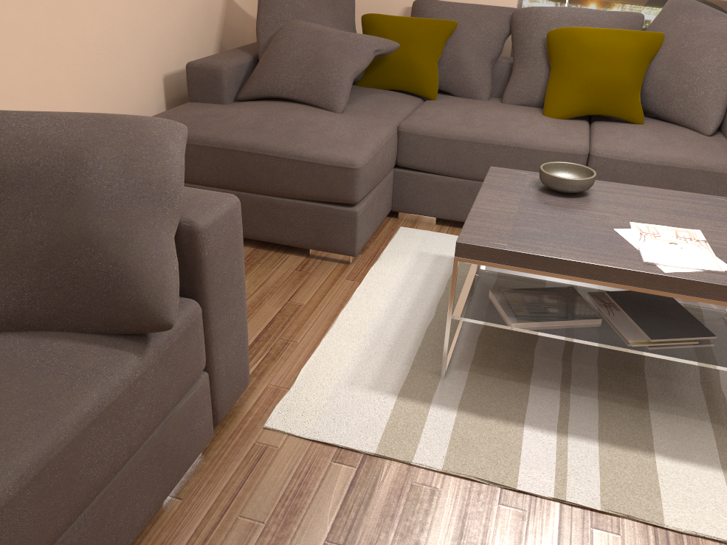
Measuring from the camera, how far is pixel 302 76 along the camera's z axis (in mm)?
3598

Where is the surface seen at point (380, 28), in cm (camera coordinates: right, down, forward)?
(11, -153, 410)

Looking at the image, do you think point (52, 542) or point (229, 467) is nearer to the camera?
point (52, 542)

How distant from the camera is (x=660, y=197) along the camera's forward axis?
2.62 m

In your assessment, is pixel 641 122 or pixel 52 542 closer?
pixel 52 542

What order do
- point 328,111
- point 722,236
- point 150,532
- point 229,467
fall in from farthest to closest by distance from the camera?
point 328,111 → point 722,236 → point 229,467 → point 150,532

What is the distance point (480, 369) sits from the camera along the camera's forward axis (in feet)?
8.10

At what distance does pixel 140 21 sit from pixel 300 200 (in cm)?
147

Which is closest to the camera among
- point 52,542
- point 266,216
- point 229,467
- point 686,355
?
point 52,542

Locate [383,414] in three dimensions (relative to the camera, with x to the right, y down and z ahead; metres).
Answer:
(0.07, 0.48, 2.21)

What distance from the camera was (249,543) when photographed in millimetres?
1741

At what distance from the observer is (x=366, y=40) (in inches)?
146

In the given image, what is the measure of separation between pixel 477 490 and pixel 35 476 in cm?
121

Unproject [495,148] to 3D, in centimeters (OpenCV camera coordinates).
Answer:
(68, -64, 338)

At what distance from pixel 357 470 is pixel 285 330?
827mm

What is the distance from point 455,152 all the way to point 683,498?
2.06 m

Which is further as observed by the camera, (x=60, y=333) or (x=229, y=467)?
(x=229, y=467)

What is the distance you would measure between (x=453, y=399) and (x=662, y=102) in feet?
7.68

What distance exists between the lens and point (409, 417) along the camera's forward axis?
2205 mm

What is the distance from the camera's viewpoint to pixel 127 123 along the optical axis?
68.8 inches

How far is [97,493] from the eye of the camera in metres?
1.46

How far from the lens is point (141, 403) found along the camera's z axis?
1.57m

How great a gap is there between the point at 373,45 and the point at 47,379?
2.84m
